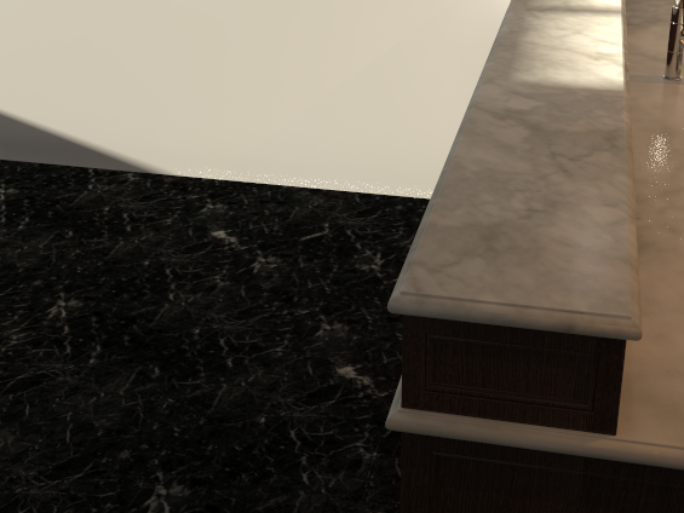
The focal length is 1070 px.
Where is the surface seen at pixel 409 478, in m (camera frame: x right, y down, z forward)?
(0.10, 0.32, 1.57)

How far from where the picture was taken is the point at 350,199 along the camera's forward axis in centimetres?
446

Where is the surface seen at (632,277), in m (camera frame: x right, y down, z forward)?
(0.40, 0.03, 1.47)

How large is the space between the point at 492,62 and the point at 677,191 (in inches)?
20.2

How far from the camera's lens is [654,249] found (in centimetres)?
195

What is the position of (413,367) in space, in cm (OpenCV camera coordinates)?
(10, 15, 148)

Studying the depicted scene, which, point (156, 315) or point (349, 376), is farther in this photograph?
point (156, 315)

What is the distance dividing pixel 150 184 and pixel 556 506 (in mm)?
3327

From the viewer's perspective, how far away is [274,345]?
11.2 feet

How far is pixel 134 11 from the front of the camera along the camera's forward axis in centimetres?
440

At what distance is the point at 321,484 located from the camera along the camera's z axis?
2.81m

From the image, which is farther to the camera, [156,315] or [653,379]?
[156,315]

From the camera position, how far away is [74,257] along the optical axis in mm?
3978

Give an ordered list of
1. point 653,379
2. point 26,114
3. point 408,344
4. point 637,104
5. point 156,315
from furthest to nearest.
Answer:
1. point 26,114
2. point 156,315
3. point 637,104
4. point 653,379
5. point 408,344

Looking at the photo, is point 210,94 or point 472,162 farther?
point 210,94

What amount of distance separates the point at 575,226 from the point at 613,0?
160cm

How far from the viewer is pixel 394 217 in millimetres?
4297

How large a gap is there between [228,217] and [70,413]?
138 centimetres

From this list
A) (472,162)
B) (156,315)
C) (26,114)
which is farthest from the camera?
(26,114)

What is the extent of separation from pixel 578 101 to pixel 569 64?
0.27m

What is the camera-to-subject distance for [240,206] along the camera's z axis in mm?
4393

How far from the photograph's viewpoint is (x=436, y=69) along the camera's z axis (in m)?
4.21

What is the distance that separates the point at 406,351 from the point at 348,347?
194 cm
